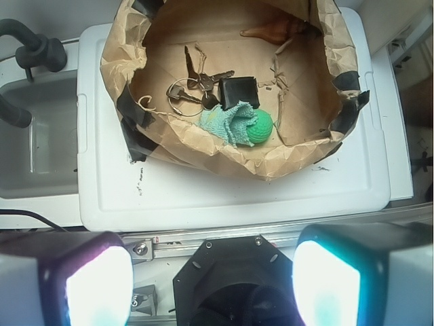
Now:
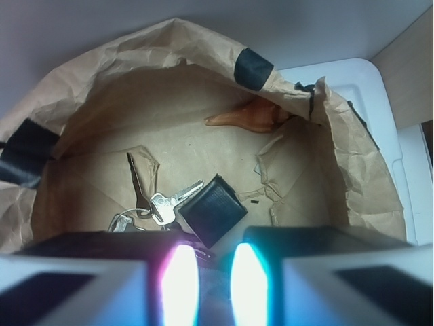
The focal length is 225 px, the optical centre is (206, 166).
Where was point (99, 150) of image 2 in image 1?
[166, 43]
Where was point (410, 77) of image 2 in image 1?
[377, 16]
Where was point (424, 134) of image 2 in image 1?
[392, 63]
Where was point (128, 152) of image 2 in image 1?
[186, 45]
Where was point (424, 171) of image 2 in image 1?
[391, 87]
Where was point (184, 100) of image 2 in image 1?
[229, 15]
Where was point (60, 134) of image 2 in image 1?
[164, 2]
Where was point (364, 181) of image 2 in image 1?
[332, 28]
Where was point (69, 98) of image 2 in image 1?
out of view
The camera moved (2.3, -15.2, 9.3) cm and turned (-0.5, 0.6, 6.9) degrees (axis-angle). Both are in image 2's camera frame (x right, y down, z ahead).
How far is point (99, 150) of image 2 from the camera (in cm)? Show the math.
Same point in image 1: (166, 43)
Lens distortion: small
Corrected for the turn = (166, 43) rotated by (0.5, -0.6, -6.9) degrees = (149, 46)
Parallax in y = 46 − 150 = -104 px
Pixels from centre = 46 − 166 = -120 px
Depth = (focal length × move down − pixels from centre × move ahead) ÷ parallax = (225 × (-15.2) − (-120) × 9.3) ÷ (-104) = (-3420 − (-1116)) ÷ (-104) = -2304 ÷ (-104) = 22.2 cm
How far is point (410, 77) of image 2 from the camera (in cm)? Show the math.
Same point in image 1: (377, 16)
Lens distortion: too large to triangulate
Depth ≈ 17.6 cm
